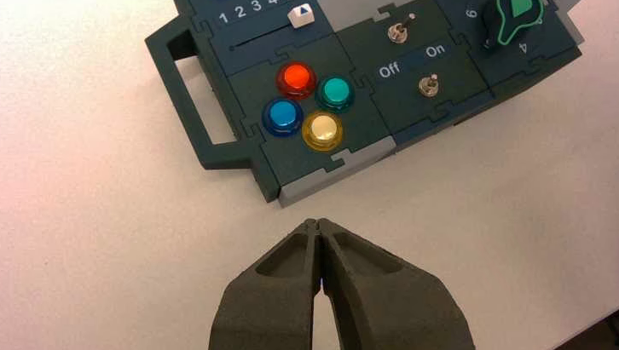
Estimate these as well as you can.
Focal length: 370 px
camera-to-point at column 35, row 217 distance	13.1 in.
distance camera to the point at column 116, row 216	13.5 in.
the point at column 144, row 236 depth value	13.5 in.
